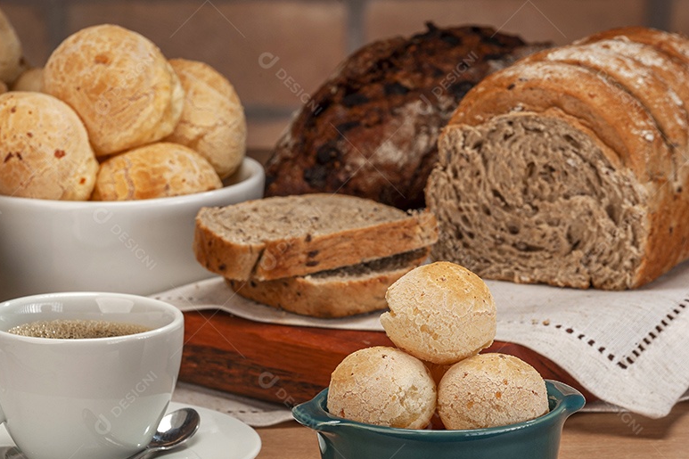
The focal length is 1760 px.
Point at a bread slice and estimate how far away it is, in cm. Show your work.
Position in the image: (304, 236)
Edge pixels: (194, 241), (437, 226)
Span in pixels = √((437 − 194)² + (241 − 226)²) = 243 px
Real span ≈ 11.8 cm
Distance = focal length × real span / span in pixels = 1760 × 11.8 / 243 = 85.5 cm
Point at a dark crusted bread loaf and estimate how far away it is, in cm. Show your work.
Position in the image: (385, 116)
Edge pixels: (266, 194), (498, 33)
Span in pixels = √((498 − 266)² + (194 − 33)²) = 282 px
Real span ≈ 16.0 cm
Distance = focal length × real span / span in pixels = 1760 × 16.0 / 282 = 99.9 cm
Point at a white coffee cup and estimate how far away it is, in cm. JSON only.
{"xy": [66, 379], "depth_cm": 68.2}
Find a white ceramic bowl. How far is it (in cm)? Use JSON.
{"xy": [94, 239], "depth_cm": 87.5}
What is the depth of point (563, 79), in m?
0.901
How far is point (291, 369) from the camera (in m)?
0.813
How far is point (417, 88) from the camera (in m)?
0.993
